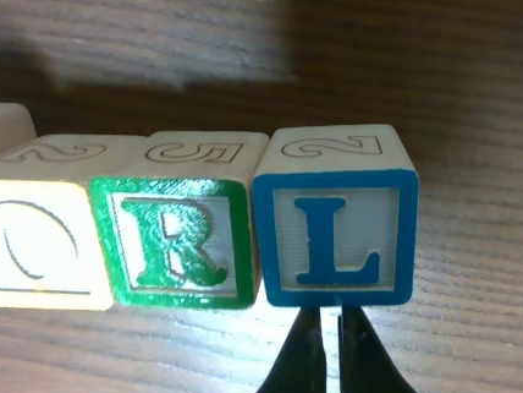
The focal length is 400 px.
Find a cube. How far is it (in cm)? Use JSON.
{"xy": [336, 181], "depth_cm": 7.1}
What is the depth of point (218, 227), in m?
0.075
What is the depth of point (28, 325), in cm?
12.8
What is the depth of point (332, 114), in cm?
9.7
